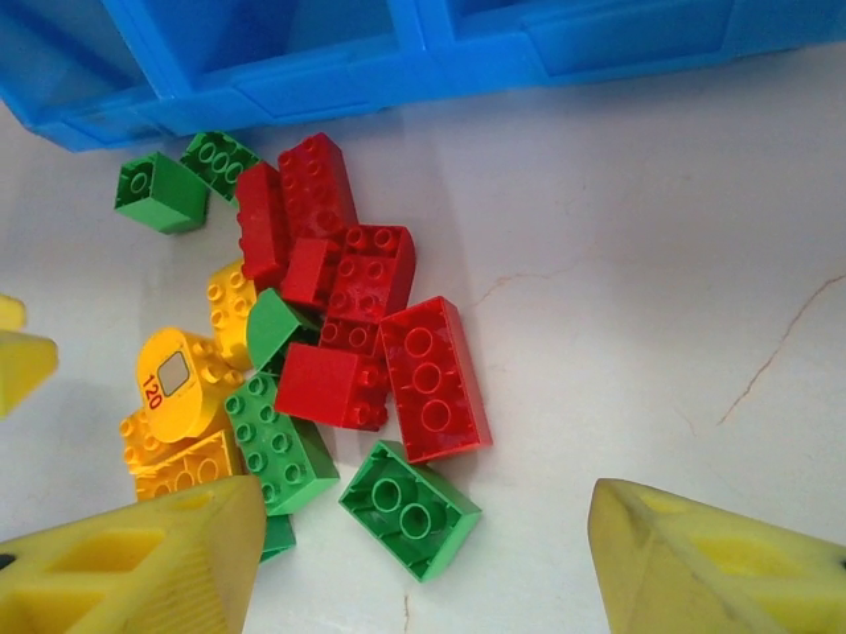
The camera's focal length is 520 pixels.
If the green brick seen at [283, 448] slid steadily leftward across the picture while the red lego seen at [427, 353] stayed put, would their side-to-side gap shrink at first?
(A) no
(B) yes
A
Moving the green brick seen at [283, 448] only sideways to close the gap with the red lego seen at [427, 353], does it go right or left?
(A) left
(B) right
B
